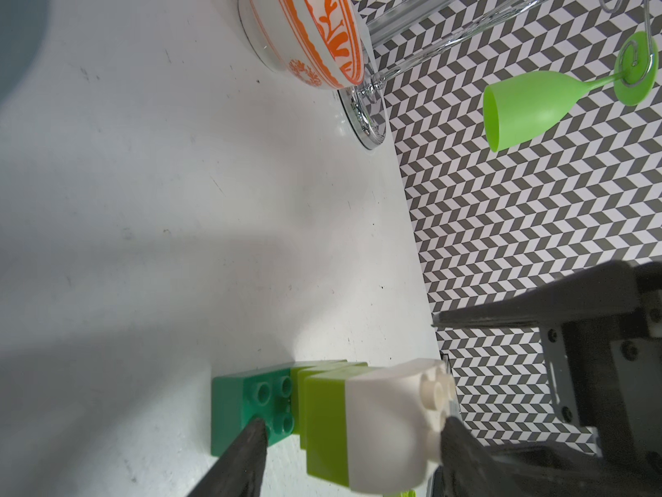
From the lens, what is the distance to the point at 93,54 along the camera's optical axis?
116mm

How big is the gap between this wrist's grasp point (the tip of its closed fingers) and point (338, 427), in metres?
0.013

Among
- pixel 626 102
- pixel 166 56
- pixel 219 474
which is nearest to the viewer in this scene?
pixel 219 474

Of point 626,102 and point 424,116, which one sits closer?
point 626,102

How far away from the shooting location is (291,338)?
183 mm

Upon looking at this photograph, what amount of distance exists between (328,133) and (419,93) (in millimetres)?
395

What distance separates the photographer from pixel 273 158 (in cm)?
20.8

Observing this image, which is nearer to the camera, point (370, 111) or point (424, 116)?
point (370, 111)

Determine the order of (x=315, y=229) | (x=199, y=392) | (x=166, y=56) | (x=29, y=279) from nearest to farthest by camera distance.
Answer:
(x=29, y=279) → (x=199, y=392) → (x=166, y=56) → (x=315, y=229)

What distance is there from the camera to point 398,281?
0.435 metres

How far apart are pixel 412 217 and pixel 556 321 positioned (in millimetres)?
541

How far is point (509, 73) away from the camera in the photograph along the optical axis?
0.530 metres

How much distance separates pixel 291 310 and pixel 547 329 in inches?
6.19

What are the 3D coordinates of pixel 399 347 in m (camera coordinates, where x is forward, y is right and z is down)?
(0.377, 0.097, 0.131)

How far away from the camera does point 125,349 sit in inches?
3.94

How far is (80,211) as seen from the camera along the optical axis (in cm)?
9.9

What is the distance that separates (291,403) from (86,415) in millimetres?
79

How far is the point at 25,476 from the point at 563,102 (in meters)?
0.509

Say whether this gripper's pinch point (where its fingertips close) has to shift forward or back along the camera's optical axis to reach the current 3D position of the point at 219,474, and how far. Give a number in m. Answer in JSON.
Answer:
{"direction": "back", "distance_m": 0.028}

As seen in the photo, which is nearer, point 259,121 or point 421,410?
point 421,410

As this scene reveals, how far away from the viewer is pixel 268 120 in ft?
0.699

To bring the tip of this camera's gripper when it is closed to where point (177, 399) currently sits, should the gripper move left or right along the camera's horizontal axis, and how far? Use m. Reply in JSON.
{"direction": "left", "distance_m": 0.066}

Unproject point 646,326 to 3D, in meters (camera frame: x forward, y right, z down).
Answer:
(0.106, 0.129, 0.029)

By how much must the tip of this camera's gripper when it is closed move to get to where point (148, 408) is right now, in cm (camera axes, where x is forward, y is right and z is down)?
(1.0, -7.1, -0.1)

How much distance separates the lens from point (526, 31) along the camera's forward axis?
1.676 feet

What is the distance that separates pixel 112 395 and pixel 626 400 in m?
0.201

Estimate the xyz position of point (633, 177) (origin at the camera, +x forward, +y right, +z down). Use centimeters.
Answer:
(47.2, 52.6, -11.8)
